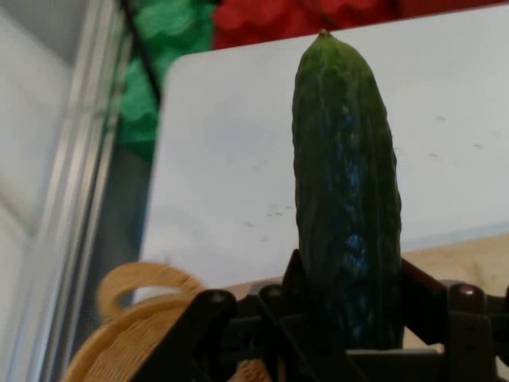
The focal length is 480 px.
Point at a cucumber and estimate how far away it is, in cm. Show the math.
Pixel: (347, 195)
Endpoints: (296, 193), (396, 188)
Span in pixels = sqrt((396 - 296)^2 + (193 - 188)^2) = 100 px
Physical span: about 3.0 cm
Depth = focal length * physical span / span in pixels = 480 * 3.0 / 100 = 14.4 cm
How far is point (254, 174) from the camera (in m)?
0.582
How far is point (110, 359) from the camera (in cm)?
47.7
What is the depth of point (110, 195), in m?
0.777
